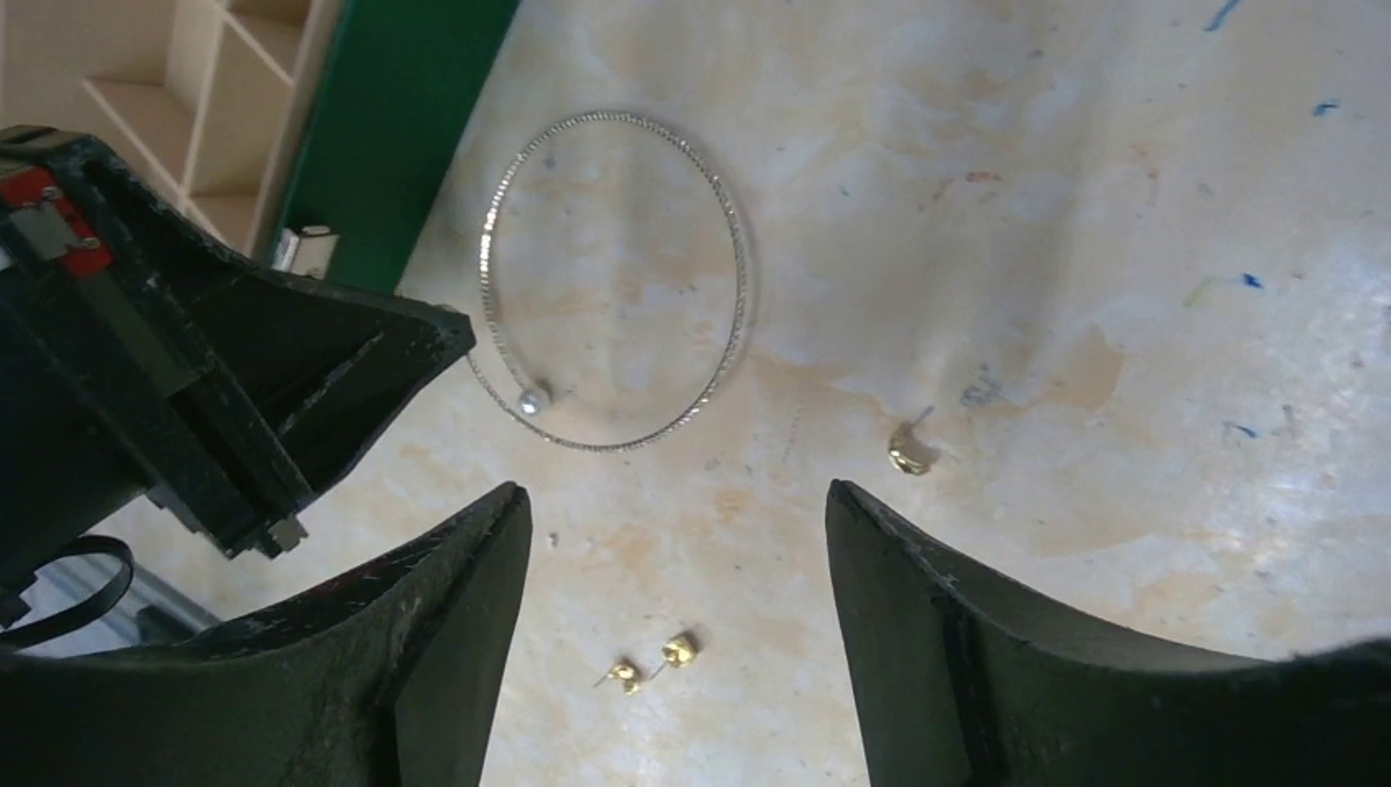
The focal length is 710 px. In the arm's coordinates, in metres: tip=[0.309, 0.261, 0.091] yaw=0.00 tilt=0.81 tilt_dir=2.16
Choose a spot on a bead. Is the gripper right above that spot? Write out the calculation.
Bead: at (532, 399)
Going straight down, the gripper lands at: (807, 418)
Error right in the picture ≈ -0.109 m
Error up in the picture ≈ -0.007 m (as if seen from straight overhead; perspective puts the point's pixel above the landing spot)
Picture right, in the arm's axes = (cos(yaw), sin(yaw)) = (cos(0.00), sin(0.00)) = (1.000, 0.000)
Picture up, in the arm's axes = (-sin(yaw), cos(yaw)) = (0.000, 1.000)
Move = error right · picture right + error up · picture up = -0.109 · (1.000, 0.000) + (-0.007) · (0.000, 1.000) = (-0.109, -0.007) m
Target = tip + move = (0.309, 0.261) + (-0.109, -0.007) = (0.200, 0.254) m
Distance to move = √((-0.109)² + (-0.007)²) = 0.109 m
Lined up (within 0.02 m)? 0.109 ≥ 0.02, so no
